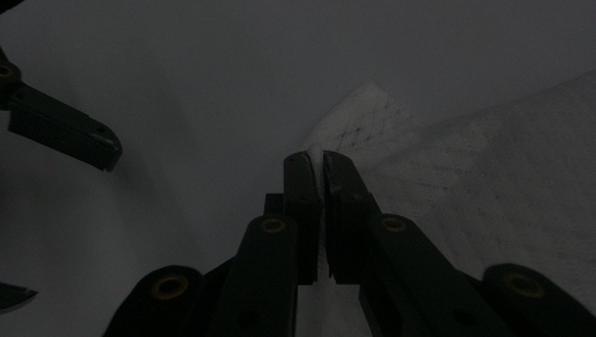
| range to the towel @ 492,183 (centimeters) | 12.9 |
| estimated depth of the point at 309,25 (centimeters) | 17.9 |
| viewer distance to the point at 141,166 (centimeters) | 16.5 |
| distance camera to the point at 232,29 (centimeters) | 18.9 |
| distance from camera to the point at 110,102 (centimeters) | 18.5 |
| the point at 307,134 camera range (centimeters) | 15.4 |
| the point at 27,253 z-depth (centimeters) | 15.9 |
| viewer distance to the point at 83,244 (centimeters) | 15.5 |
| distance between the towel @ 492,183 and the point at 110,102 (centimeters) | 21.0 |
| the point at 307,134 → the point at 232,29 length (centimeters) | 8.9 |
